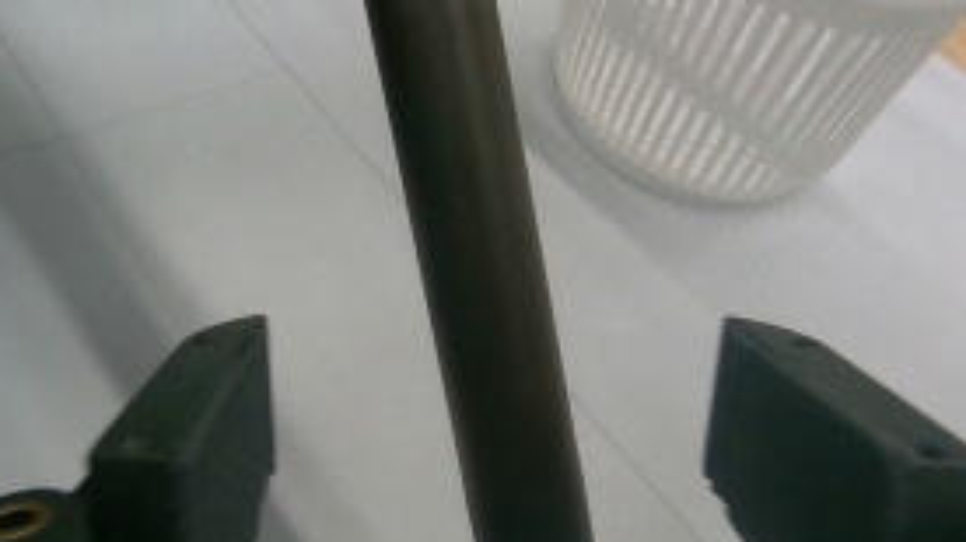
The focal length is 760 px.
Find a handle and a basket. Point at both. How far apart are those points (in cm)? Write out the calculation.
Handle: pixel (470, 232), depth ≈ 10.4 cm
Basket: pixel (750, 57), depth ≈ 24.2 cm
Offset in the image plane ≈ 12.4 cm
Depth offset = 24.2 - 10.4 = 13.8 cm
Distance = √(offset in the image plane² + depth offset²) = √(12.4² + 13.8²) = 18.6 cm
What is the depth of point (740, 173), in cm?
28.2
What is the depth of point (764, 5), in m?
0.228
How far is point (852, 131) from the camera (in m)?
0.271
